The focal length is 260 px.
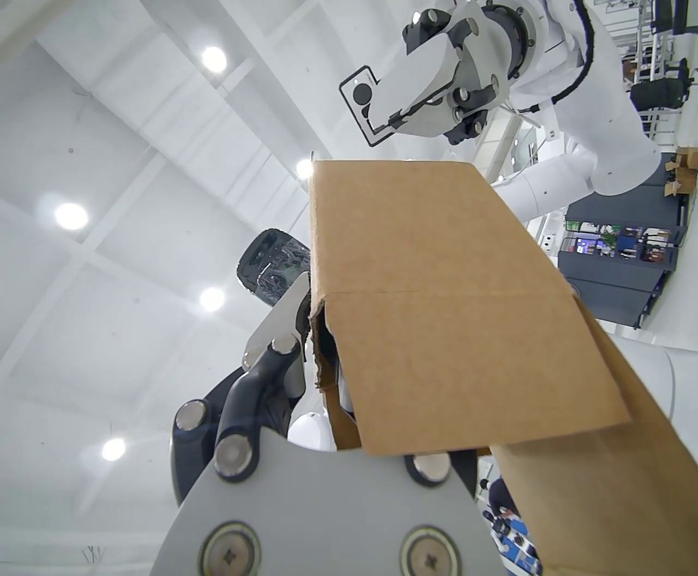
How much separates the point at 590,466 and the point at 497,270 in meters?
0.061

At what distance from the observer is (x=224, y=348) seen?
11.744 ft

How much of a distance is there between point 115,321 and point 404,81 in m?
3.859

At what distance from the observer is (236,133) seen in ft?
10.626

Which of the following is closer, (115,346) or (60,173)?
(60,173)

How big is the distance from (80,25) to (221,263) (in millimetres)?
2767

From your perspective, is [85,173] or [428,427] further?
[85,173]

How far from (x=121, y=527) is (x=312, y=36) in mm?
7703

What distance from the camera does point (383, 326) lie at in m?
0.075

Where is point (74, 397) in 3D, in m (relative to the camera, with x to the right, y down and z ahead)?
(-3.020, 1.337, 2.898)

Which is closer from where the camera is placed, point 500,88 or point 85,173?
point 500,88

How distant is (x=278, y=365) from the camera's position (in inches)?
3.27

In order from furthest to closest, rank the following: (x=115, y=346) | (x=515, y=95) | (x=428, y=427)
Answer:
(x=115, y=346)
(x=515, y=95)
(x=428, y=427)

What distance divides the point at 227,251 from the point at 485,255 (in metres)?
3.667

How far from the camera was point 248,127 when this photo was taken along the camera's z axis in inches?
130.78

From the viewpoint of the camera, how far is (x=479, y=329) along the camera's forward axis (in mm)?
74

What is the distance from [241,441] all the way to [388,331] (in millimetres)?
45

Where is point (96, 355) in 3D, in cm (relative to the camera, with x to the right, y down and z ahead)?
(-274.3, 84.4, 293.8)

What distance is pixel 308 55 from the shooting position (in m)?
3.747

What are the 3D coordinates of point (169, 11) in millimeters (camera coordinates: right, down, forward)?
(-1978, -3285, 2854)

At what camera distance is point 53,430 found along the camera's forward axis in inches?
111.94

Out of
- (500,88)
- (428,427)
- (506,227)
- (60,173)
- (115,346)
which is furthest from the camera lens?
(115,346)

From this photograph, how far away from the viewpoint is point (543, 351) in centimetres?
7.0
